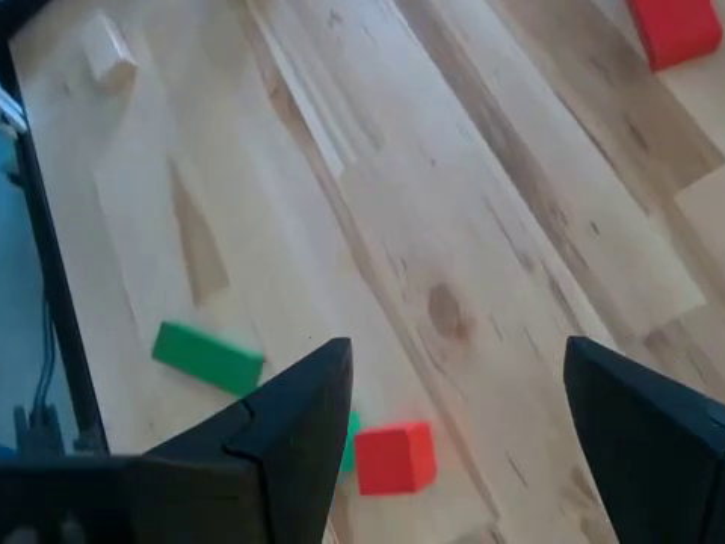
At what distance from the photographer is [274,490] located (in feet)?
0.210

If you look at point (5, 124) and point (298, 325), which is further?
point (5, 124)

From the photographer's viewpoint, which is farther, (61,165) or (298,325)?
(61,165)

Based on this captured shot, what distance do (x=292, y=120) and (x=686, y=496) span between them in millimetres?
313

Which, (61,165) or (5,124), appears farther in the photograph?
(5,124)

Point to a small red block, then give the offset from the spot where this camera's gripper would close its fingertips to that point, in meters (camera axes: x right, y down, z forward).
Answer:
(396, 457), offset (-0.007, 0.067, 0.119)

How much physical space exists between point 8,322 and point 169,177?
73.93 inches

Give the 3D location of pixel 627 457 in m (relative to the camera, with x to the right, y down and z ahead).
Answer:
(0.043, 0.030, 0.076)

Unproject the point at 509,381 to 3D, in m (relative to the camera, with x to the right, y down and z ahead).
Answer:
(0.074, 0.055, 0.238)

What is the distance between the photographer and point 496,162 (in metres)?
0.262

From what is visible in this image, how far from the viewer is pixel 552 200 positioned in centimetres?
24.5

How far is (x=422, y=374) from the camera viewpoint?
0.849 ft

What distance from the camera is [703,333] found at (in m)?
0.204

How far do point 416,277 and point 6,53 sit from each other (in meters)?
0.478

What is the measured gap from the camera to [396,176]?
0.945ft

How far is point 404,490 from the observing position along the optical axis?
8.75 inches

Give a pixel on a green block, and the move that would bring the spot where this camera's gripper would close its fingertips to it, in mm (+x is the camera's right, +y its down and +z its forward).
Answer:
[207,355], offset (-115, 32, 200)

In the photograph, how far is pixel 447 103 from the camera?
28.2cm
